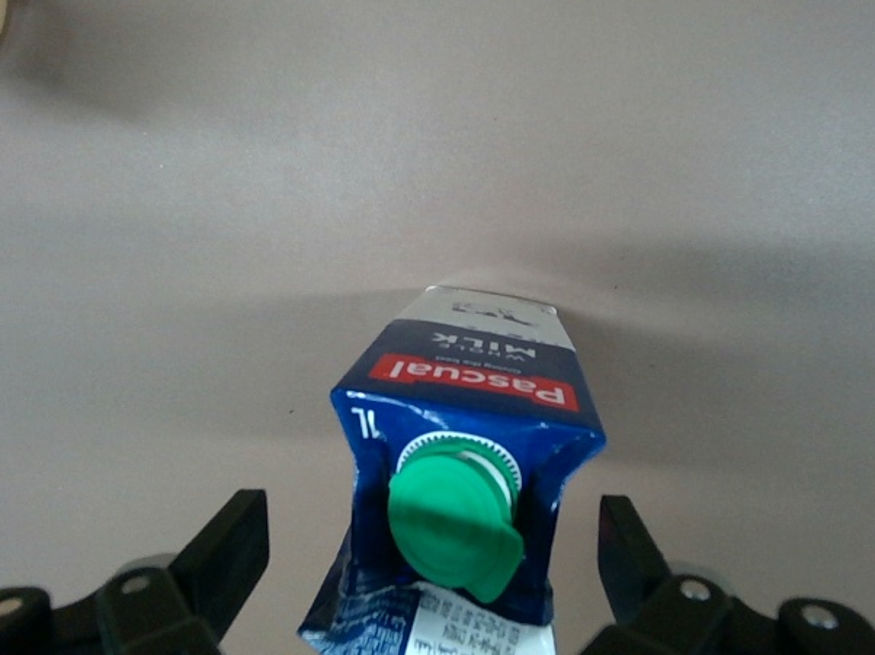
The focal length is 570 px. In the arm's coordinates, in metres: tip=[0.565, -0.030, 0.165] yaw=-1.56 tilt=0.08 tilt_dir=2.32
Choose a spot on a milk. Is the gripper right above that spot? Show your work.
Milk: at (461, 503)
Where the gripper would land: (434, 525)
Gap right in the image ≈ 0.010 m
Gap up in the image ≈ 0.022 m
Image right, in the arm's axes = (cos(yaw), sin(yaw)) = (cos(-1.56), sin(-1.56)) = (0.011, -1.000)
Image up, in the arm's axes = (-sin(yaw), cos(yaw)) = (1.000, 0.011)
Move = gap right × image right + gap up × image up = 0.010 × (0.011, -1.000) + 0.022 × (1.000, 0.011) = (0.022, -0.010) m
New position = tip + move = (0.565, -0.030) + (0.022, -0.010) = (0.587, -0.040) m
Distance to move = √(0.022² + (-0.010)²) = 0.024 m
Lined up (within 0.02 m)? 0.024 ≥ 0.02, so no
